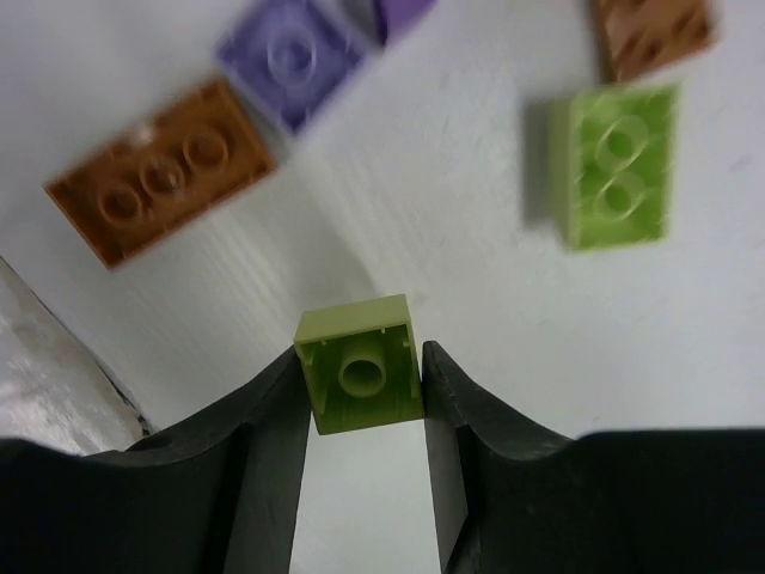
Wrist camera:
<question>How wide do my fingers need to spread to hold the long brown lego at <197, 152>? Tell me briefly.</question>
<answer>31 mm wide.</answer>
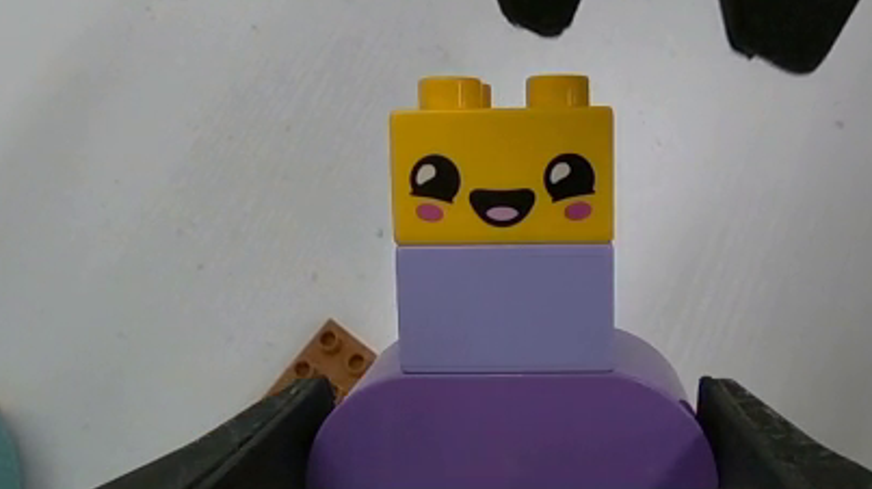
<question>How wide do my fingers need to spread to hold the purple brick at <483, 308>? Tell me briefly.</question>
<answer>19 mm wide.</answer>
